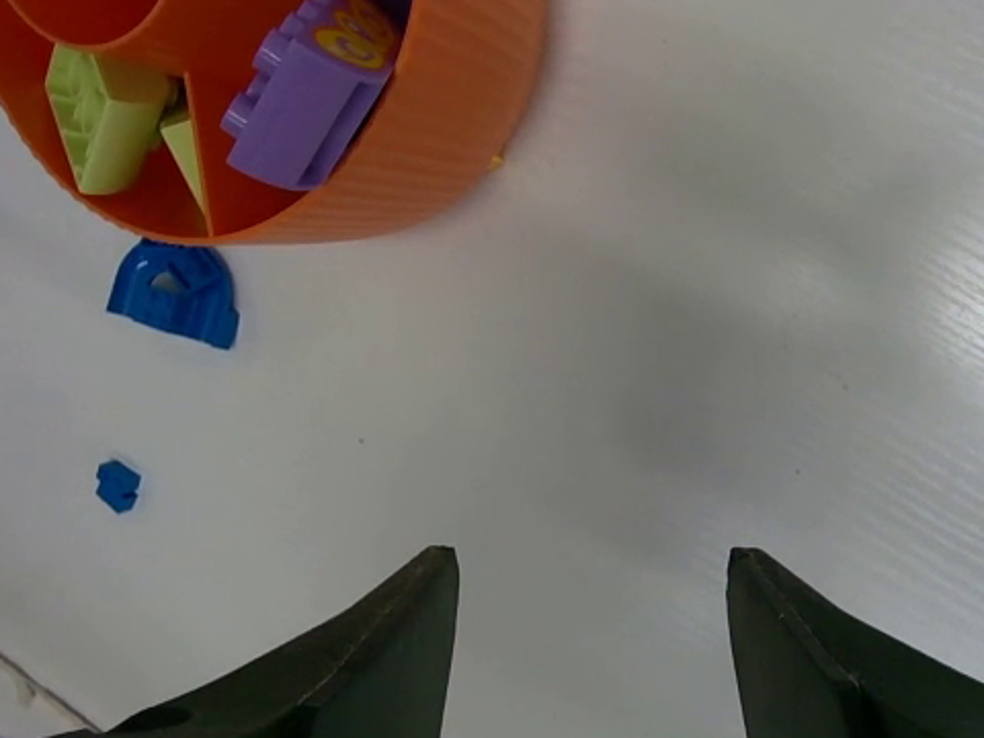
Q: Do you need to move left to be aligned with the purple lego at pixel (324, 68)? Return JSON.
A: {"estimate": true}
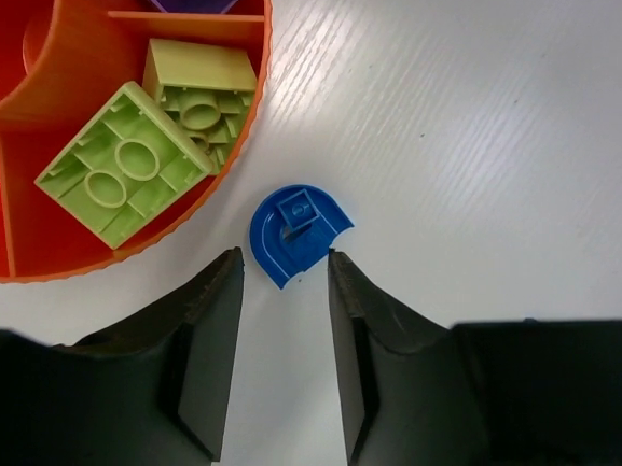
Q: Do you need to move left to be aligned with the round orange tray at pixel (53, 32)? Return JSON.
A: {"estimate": true}
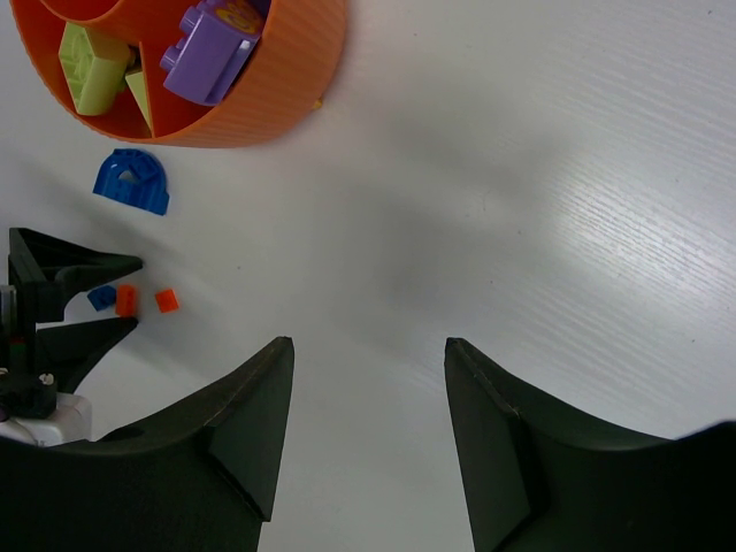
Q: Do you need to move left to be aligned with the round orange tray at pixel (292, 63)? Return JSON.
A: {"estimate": true}
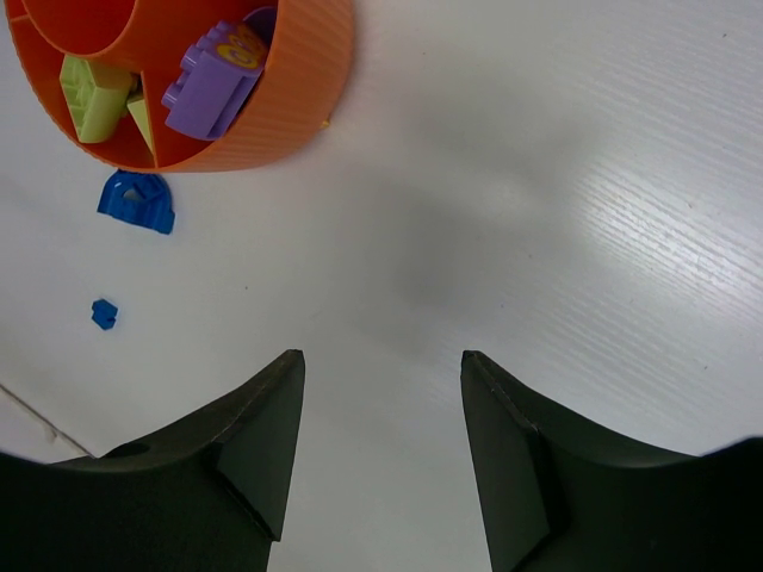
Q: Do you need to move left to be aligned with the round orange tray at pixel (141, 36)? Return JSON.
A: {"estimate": true}
